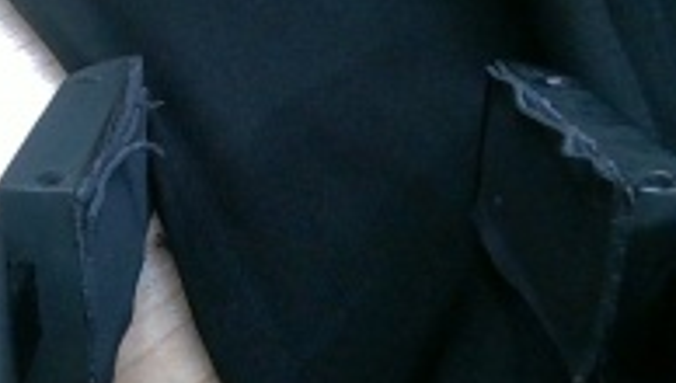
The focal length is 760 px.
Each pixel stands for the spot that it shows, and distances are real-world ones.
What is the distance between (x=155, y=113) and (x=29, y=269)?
0.032 metres

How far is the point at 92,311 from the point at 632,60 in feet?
0.307

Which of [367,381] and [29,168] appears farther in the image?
[367,381]

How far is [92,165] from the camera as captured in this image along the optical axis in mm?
69

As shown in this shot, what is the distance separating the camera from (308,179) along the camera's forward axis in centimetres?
9.7

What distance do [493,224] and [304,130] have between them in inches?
1.02

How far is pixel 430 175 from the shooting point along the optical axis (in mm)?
103

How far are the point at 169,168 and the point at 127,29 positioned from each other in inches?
0.77

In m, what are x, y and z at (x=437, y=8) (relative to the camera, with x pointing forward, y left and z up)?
(0.112, -0.014, 0.027)

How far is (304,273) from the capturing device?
0.095 m

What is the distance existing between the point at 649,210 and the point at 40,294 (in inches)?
2.21

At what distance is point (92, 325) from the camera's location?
70mm

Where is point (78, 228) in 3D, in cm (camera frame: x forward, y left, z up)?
(6.6, 2.3, -0.3)

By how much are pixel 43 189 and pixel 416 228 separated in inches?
2.01

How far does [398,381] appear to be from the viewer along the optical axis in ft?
0.316

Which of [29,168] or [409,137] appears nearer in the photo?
[29,168]

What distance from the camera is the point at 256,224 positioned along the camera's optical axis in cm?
9.4

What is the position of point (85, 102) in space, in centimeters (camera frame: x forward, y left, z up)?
(7.9, 2.8, 1.0)

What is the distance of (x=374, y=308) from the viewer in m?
0.097

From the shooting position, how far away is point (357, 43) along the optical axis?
10.3 cm
